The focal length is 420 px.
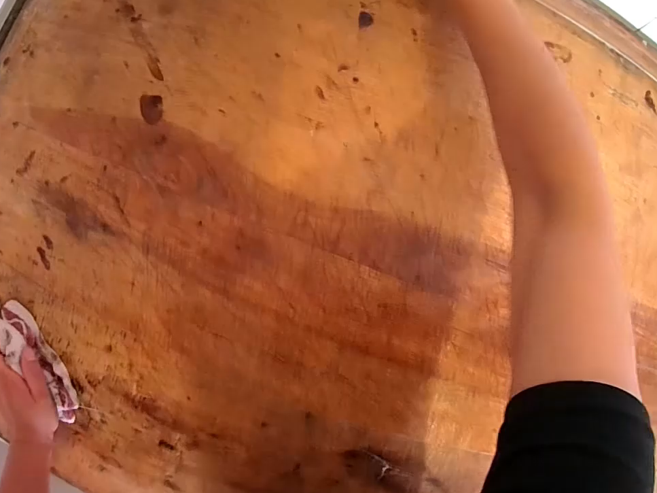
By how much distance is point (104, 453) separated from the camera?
0.388m

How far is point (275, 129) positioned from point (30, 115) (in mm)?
291

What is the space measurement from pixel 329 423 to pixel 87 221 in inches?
12.92

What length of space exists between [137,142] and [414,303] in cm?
32.4

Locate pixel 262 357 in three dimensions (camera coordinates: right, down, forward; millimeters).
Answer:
(-63, 111, 399)

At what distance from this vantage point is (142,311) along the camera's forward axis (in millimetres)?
388

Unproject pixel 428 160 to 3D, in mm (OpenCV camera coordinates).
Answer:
(102, -84, 405)

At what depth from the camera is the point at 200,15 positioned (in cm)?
38.2

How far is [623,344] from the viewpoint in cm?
20.0

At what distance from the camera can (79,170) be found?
37.8 cm

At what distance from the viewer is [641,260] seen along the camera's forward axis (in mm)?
431

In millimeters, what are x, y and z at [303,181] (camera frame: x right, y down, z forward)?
(-24, -63, 396)

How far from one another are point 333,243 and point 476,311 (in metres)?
0.167

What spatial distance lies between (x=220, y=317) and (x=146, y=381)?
0.362 feet

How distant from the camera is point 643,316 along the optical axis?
434mm

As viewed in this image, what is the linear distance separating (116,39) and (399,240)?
0.376 metres

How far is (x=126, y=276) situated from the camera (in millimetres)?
384

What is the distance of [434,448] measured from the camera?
420mm
